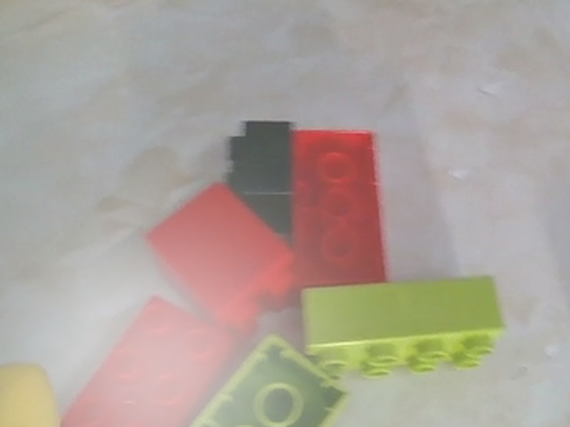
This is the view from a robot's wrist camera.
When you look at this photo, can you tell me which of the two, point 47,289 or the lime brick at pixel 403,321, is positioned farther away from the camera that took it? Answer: point 47,289
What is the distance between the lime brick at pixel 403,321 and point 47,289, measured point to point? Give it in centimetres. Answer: roughly 12.8 centimeters
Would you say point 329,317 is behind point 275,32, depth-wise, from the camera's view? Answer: no
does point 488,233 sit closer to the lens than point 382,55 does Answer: yes
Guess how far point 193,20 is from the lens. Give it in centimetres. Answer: roughly 30.4 centimeters
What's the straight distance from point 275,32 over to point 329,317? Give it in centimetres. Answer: roughly 15.6 centimeters
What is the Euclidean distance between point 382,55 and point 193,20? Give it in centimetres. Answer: roughly 9.2 centimeters
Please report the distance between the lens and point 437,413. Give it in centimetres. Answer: roughly 21.7 centimeters
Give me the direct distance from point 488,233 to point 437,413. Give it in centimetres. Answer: roughly 7.5 centimeters
